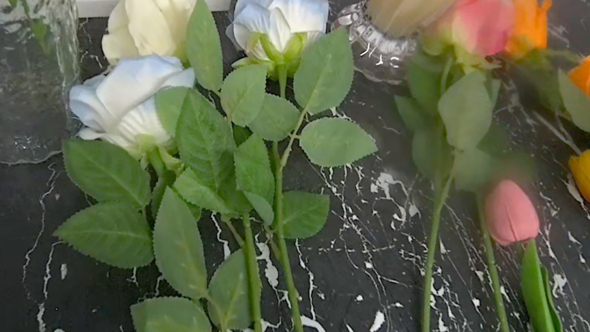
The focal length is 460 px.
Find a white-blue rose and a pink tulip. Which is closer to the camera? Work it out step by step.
White-blue rose: pixel (114, 108), depth ≈ 27.7 cm
Pink tulip: pixel (510, 210), depth ≈ 33.2 cm
Comparison: 27.7 < 33.2
Closer to the camera: white-blue rose
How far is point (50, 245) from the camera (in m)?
0.272
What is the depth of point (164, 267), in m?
0.258
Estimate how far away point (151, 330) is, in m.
0.248
